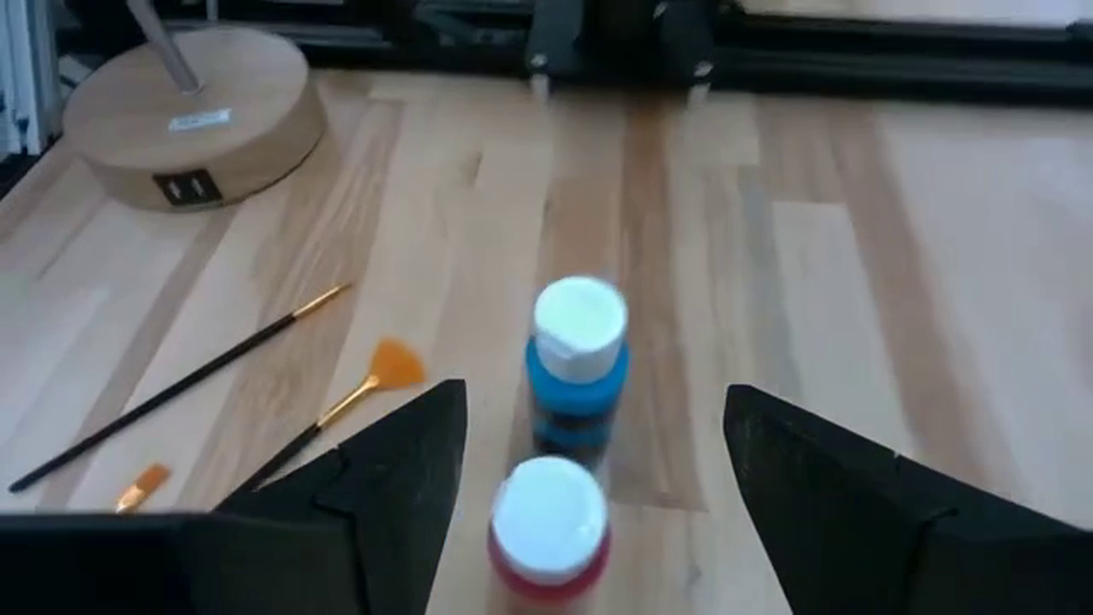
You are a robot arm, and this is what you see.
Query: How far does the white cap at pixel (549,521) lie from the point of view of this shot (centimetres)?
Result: 12.7 cm
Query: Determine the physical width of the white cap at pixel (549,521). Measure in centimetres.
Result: 2.6 cm
